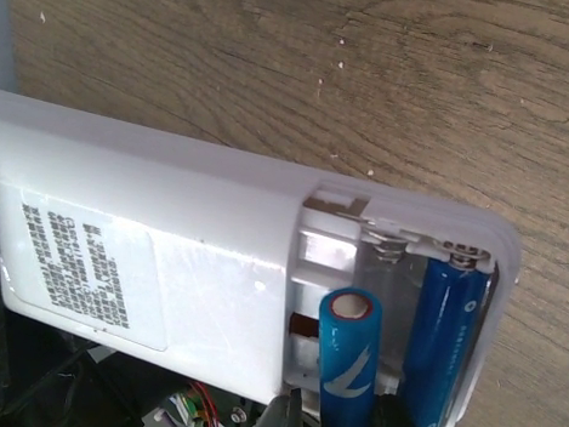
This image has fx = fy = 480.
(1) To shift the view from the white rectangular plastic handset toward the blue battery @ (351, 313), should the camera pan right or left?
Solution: right
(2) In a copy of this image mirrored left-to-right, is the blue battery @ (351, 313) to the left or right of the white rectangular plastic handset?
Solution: left
